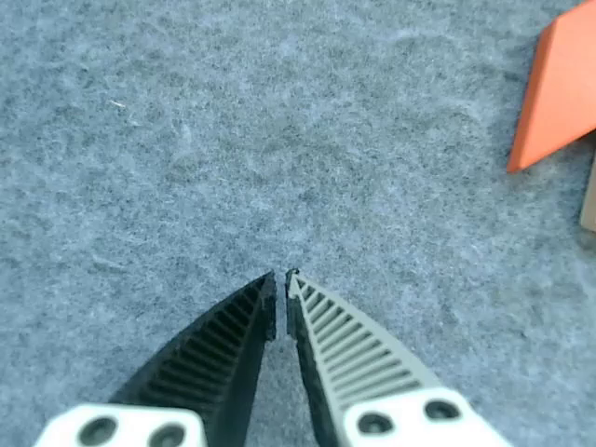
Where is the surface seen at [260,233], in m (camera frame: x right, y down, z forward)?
(-0.012, 0.003, 0.136)

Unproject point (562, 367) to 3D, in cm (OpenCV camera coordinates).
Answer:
(8.1, 4.4, 12.9)

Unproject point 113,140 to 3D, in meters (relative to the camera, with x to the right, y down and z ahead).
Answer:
(-0.061, -0.028, 0.140)

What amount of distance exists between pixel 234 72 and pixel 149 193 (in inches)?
1.92

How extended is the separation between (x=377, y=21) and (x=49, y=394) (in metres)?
0.161

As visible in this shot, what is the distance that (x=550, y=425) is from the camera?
12.8 centimetres

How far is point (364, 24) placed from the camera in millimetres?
139

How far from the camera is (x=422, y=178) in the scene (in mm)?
135

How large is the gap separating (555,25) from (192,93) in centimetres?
11.4

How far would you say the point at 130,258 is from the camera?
0.449 feet

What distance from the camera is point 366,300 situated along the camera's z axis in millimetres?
133

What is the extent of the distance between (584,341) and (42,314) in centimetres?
17.1

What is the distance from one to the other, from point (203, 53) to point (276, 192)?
5.3 centimetres

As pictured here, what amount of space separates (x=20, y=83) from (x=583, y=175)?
0.613ft

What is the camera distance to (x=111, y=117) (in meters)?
0.140

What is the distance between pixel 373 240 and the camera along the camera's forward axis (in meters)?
0.134

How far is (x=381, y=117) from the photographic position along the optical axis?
13.7 cm

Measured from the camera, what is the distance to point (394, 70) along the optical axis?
0.138 meters
